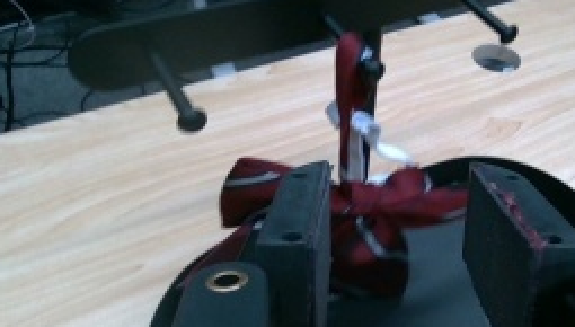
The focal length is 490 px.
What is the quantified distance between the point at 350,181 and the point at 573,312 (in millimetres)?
170

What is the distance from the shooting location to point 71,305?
32.5 centimetres

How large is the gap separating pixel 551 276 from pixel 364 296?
0.775ft

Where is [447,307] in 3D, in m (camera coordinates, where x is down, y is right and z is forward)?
(0.092, 0.102, 0.298)

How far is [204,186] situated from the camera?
38.6cm

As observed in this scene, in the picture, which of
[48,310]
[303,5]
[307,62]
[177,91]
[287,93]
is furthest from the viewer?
[307,62]

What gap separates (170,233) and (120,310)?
2.40 inches

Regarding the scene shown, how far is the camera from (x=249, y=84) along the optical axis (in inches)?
18.47

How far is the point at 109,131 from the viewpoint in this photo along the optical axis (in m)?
0.435

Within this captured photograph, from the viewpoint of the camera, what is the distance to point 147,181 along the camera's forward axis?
394mm

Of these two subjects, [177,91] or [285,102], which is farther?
[285,102]

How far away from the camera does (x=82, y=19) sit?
5.899ft

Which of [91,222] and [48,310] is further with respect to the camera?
[91,222]

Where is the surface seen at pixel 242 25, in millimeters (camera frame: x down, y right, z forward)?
(-50, -16, 183)

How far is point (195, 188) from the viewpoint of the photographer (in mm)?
386

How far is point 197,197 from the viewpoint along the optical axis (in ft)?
1.242

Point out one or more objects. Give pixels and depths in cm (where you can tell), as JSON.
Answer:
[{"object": "black peg rack", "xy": [246, 25], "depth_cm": 18.4}, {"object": "dark red bow tie", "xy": [377, 233]}]

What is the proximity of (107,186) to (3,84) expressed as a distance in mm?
1383
